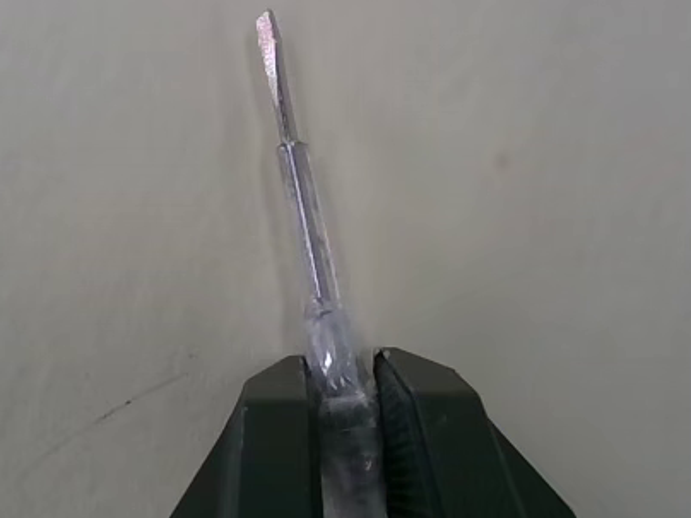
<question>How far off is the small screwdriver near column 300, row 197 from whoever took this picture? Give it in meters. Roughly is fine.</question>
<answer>Looks like 0.11 meters.</answer>
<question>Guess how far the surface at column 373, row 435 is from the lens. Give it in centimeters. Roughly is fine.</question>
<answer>The camera is 9 centimeters from the surface at column 373, row 435.</answer>
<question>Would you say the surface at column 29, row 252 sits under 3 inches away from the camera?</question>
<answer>No.</answer>
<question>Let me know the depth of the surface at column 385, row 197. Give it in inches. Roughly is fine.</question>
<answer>Roughly 5 inches.</answer>
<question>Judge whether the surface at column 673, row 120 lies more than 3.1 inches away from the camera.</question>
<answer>Yes.</answer>
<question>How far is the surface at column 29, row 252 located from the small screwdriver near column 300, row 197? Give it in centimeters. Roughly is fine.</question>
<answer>Approximately 4 centimeters.</answer>
